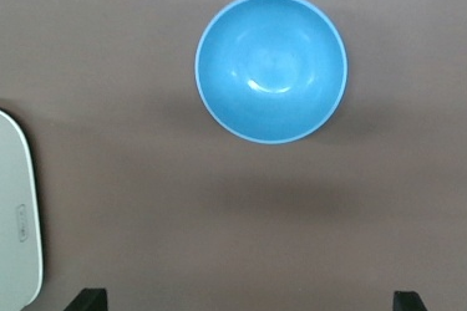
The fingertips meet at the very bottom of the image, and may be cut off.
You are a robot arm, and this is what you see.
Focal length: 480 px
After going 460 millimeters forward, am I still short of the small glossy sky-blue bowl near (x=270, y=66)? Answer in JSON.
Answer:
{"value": false}
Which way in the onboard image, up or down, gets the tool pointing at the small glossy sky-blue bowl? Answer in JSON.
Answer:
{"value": "up"}
